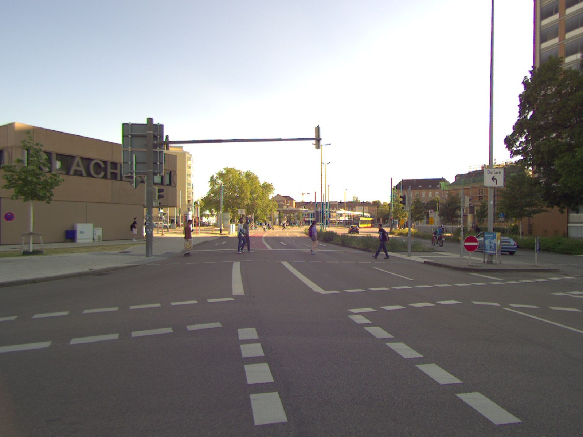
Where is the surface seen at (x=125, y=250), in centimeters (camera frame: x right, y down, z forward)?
(-815, 153, 1794)

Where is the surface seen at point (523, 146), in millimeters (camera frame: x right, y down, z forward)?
(21296, -6295, 32176)

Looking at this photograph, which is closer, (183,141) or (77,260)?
(77,260)

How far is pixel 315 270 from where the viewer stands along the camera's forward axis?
1109 centimetres

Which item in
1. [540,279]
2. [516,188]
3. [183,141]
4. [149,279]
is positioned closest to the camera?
[149,279]

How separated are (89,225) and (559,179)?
35.8 meters

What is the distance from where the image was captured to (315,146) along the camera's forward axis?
18209 mm

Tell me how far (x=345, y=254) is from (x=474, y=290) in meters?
9.27

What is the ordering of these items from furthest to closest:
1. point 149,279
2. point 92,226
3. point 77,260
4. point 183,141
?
point 92,226
point 183,141
point 77,260
point 149,279

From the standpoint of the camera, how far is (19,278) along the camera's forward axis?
9484mm

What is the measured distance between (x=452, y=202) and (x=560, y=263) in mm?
25104

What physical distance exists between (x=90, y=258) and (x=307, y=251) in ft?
32.0

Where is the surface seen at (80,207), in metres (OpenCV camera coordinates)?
(-15.49, -0.77, 26.99)

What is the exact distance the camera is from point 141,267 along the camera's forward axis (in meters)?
12.3

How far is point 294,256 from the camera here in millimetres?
15417

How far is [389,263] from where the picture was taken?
551 inches

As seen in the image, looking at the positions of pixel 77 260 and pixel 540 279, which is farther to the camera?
pixel 77 260

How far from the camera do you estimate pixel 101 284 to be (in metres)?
8.73

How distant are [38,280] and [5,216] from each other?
17.6m

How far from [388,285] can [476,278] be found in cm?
352

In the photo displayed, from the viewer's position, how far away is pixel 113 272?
10.9 m

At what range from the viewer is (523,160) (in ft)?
110

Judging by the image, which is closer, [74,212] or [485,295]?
[485,295]
